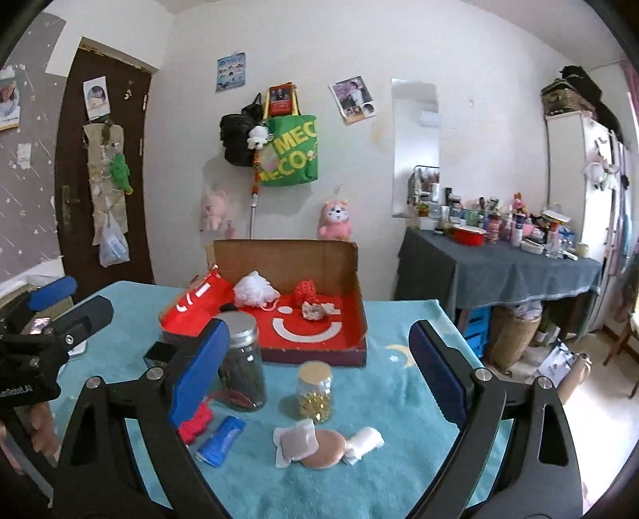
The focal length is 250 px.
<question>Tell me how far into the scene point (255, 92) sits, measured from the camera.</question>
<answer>Somewhere near 125.5cm.</answer>
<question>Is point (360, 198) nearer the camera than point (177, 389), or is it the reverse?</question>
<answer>Going with point (177, 389).</answer>
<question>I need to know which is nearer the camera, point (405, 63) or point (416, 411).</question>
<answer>I'd say point (416, 411).</answer>
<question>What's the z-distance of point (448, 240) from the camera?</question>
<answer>Depth: 106.4cm.</answer>
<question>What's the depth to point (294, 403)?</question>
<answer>The camera is 28.5cm from point (294, 403).</answer>
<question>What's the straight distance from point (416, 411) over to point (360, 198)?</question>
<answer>The distance is about 126.2cm.</answer>
